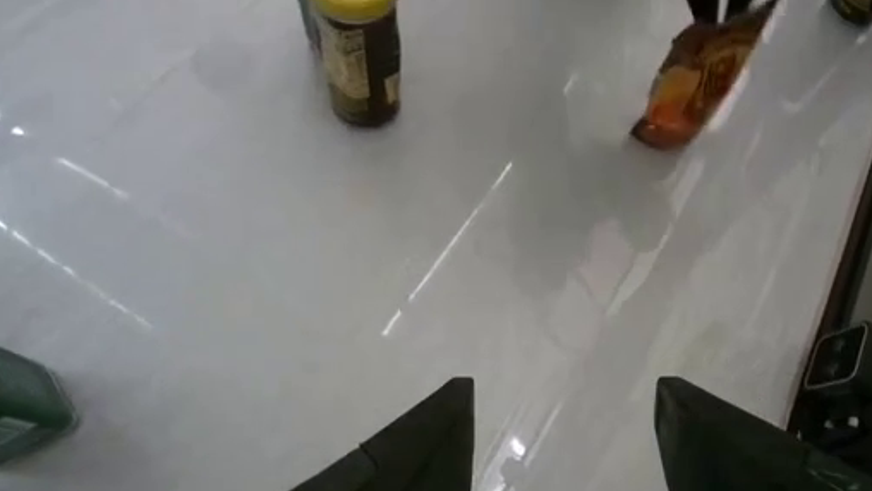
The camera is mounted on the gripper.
Side of the gripper the orange-brown taco seasoning packet is on (as seen in the image): right
The answer for where the green-lidded jar at (18, 409) is vertically in the image relative to the yellow-lidded jar at (352, 74) is down.
The yellow-lidded jar at (352, 74), compared to the orange-brown taco seasoning packet, appears on the left side in the image.
Which way the green-lidded jar at (18, 409) moves to reach the yellow-lidded jar at (352, 74), left or right in the image: right.
Along the image's vertical axis, the green-lidded jar at (18, 409) is displaced from the orange-brown taco seasoning packet in this direction: down.
